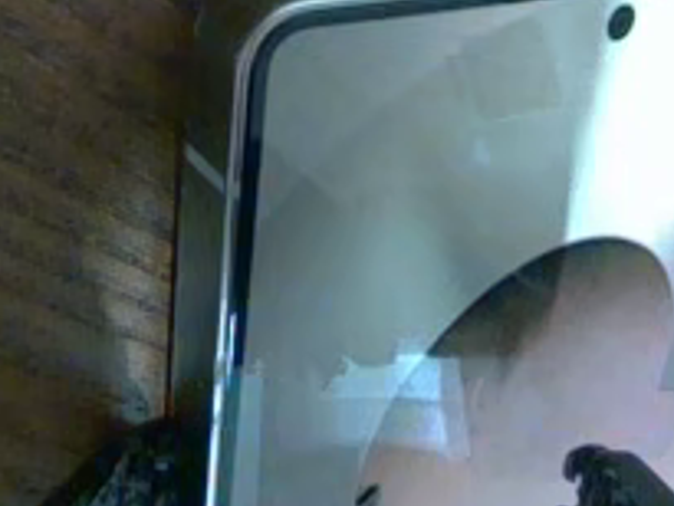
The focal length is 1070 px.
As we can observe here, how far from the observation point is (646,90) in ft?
0.326

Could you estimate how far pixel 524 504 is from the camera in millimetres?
123

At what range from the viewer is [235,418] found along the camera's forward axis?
0.296 ft

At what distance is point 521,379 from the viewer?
111 millimetres

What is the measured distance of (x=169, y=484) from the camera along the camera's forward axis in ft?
0.322

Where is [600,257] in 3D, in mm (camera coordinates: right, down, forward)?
(27, 0, 108)

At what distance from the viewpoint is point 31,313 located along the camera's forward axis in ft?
0.284

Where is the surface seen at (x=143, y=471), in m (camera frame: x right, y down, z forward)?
(-0.017, 0.019, 0.096)

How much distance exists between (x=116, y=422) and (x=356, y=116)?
37 mm

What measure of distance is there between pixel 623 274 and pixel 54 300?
5.8 centimetres

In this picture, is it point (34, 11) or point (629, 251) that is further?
point (629, 251)

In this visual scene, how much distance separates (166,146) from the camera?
8.6cm

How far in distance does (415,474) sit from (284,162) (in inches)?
1.65

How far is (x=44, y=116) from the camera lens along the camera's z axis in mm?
79

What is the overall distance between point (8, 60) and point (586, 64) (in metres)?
0.049

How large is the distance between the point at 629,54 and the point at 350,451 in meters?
0.045

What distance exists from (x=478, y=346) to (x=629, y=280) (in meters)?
0.021

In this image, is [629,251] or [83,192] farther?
[629,251]

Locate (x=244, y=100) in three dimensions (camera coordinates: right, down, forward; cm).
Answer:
(-0.6, -1.1, 7.5)

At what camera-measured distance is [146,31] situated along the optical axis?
0.080m

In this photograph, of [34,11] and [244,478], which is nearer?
[34,11]
